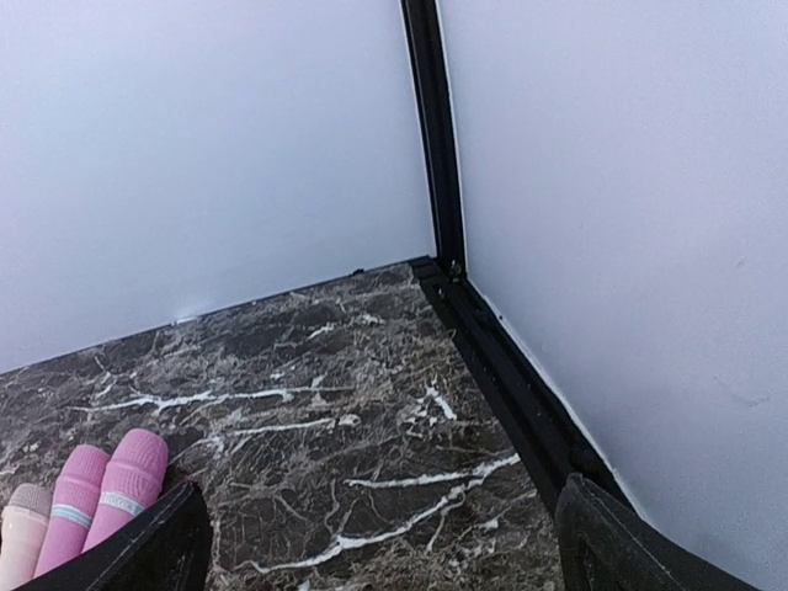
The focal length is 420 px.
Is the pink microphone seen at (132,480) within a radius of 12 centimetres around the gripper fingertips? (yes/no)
no
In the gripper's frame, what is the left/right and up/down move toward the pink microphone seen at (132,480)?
left by 17.5 centimetres, then down by 13.2 centimetres
